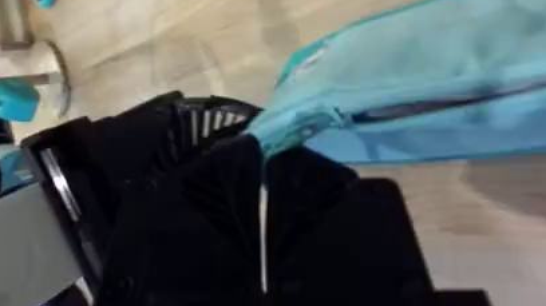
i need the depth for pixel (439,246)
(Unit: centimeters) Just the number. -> 30.5
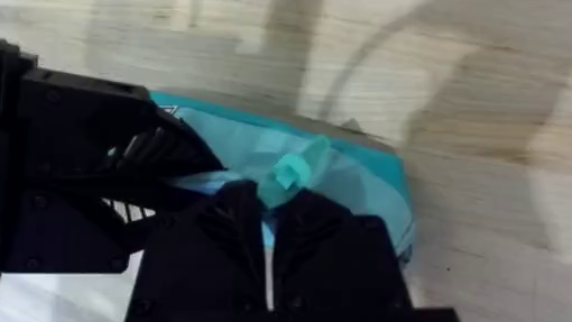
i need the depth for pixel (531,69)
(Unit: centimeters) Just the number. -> 23.3
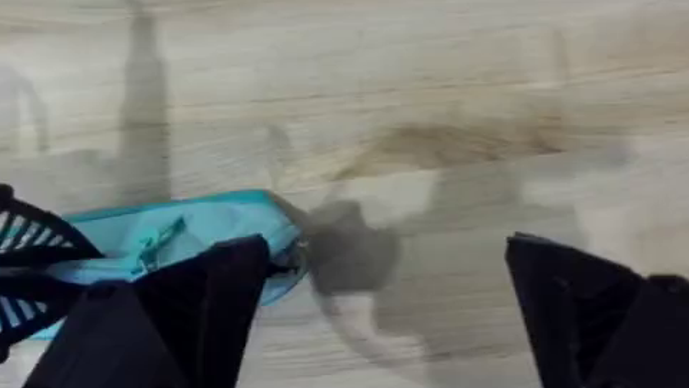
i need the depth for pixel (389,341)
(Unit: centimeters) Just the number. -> 36.9
